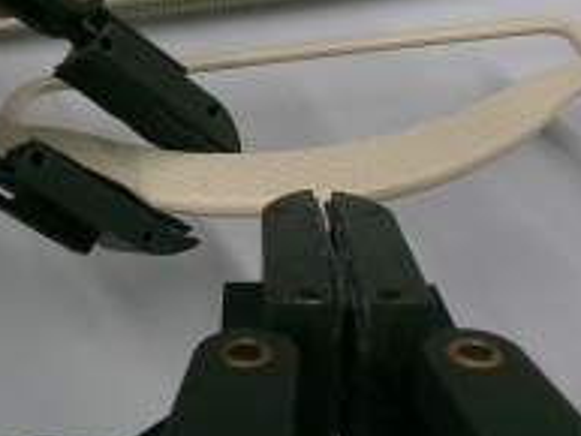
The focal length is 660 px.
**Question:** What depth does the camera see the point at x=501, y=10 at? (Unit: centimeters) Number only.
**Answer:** 21.3

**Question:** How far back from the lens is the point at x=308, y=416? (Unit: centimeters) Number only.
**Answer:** 7.7

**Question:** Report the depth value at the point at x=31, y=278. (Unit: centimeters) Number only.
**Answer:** 18.1

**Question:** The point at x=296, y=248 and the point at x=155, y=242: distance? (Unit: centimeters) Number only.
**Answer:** 4.1

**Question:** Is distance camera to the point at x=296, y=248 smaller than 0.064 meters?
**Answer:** no

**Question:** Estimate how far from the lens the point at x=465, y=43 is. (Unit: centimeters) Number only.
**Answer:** 20.8

